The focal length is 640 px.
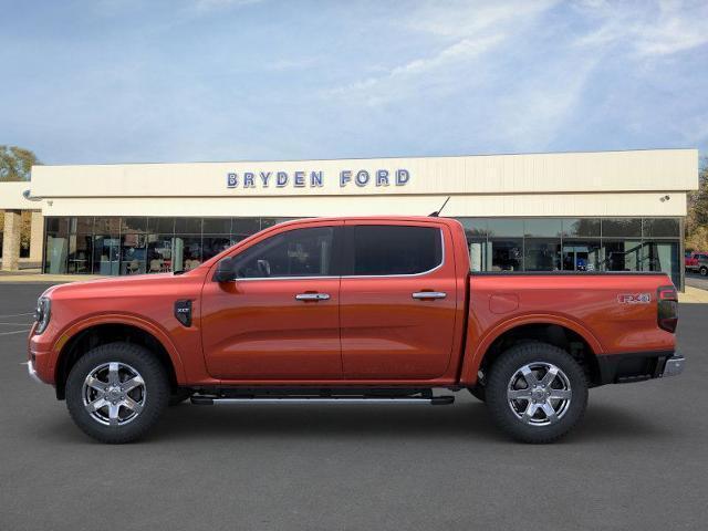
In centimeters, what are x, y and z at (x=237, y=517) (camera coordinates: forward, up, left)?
(366, -143, 66)

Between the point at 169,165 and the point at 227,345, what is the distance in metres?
33.7

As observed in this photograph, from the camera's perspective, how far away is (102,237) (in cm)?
3841

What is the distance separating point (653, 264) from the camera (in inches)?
1256

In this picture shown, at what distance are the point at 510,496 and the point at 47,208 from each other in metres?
40.7

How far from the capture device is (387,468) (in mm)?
4617

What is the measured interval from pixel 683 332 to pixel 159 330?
12523 mm

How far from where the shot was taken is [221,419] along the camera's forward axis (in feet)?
20.4

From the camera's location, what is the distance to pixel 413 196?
34.4 meters

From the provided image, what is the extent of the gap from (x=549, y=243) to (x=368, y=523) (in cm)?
3063

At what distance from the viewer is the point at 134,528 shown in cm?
349

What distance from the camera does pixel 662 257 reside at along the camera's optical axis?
31.8 meters

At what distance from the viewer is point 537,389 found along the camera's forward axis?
5262mm

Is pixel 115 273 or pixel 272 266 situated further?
pixel 115 273

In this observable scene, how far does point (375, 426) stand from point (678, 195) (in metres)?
30.7

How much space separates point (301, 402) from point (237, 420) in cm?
126

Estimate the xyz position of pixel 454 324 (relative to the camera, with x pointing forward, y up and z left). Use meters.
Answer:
(5.26, -0.48, -0.82)

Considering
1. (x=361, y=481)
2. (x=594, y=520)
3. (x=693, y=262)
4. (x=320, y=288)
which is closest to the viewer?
(x=594, y=520)

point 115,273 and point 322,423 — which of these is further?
point 115,273

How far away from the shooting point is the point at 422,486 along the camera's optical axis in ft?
13.8

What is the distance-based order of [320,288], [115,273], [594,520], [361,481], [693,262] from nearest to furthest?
[594,520] < [361,481] < [320,288] < [115,273] < [693,262]

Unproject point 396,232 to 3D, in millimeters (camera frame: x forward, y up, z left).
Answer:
(5602, 285, -372)

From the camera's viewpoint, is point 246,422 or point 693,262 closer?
point 246,422
